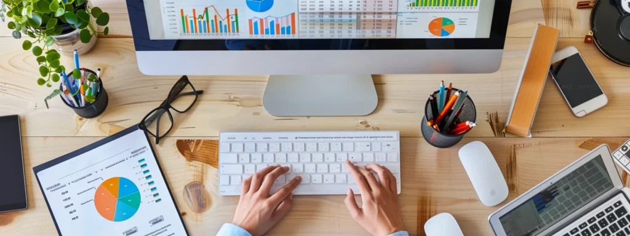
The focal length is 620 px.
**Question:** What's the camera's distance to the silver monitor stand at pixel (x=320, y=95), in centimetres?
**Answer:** 102.3

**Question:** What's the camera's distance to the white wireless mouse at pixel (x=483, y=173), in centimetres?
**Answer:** 97.3

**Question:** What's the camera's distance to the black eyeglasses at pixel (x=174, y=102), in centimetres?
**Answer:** 103.5

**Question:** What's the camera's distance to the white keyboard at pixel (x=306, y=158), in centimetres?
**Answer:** 98.3

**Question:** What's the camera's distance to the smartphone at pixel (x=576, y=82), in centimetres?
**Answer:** 102.9

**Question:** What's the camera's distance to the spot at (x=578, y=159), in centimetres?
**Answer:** 98.2

